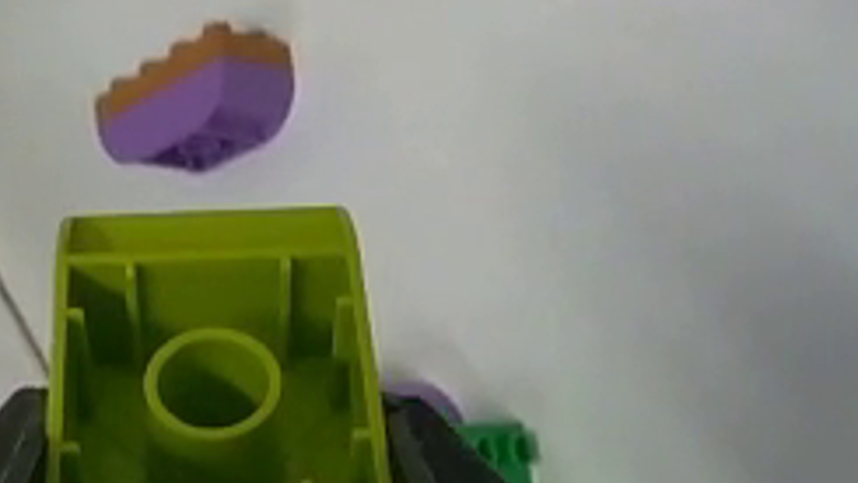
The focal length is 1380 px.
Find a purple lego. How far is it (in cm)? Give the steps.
Pixel: (211, 99)
Edge pixels: (109, 149), (287, 60)
Span in the image = sqrt((287 - 109)^2 + (149 - 60)^2) = 199 px
True span: about 6.6 cm
Depth = focal length * true span / span in the image = 1380 * 6.6 / 199 = 45.8 cm
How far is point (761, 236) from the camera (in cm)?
32.1
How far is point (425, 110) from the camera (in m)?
0.399
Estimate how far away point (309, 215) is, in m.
0.147
